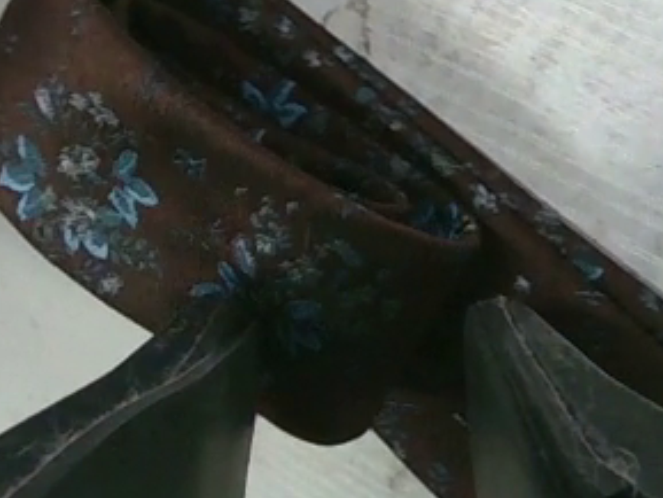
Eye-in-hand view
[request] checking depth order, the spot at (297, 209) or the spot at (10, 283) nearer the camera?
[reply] I'd say the spot at (297, 209).
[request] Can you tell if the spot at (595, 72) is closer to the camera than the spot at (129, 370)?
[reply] No.
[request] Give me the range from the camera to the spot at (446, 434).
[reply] Approximately 0.173 m.
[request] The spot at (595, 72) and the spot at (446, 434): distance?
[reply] Straight line: 0.066 m.
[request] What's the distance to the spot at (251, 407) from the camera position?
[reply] 0.143 m or so.
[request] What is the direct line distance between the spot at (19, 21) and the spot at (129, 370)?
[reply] Around 0.074 m, point to point.
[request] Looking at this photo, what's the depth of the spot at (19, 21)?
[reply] Estimated at 0.157 m.
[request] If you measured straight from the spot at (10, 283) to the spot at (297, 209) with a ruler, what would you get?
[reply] Estimated: 0.122 m.
